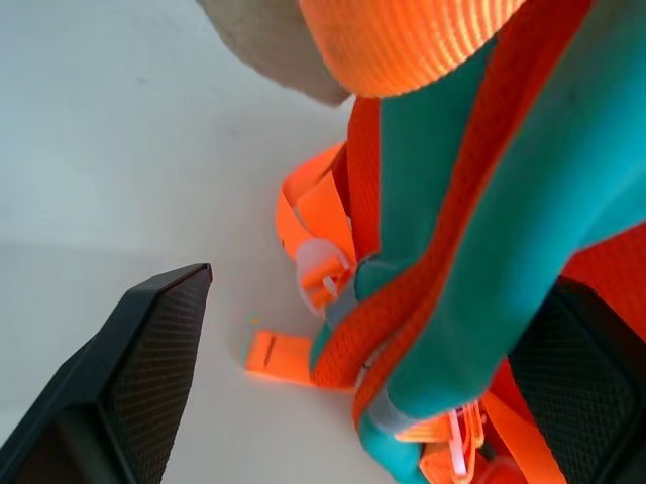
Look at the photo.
Is the spot at [460, 176] more distant from the camera than 0.06m? (yes/no)
Yes
Is the spot at [202, 294] more distant from the camera than 0.2m? (yes/no)
No
Is the spot at [406, 304] more distant from the camera than 0.05m? (yes/no)
Yes
Is the spot at [581, 459] more distant from the camera than 0.1m? (yes/no)
No
Is the spot at [553, 309] more distant from the camera than 0.04m? (yes/no)
Yes
Is the spot at [498, 153] more distant from the camera than 0.05m? (yes/no)
Yes
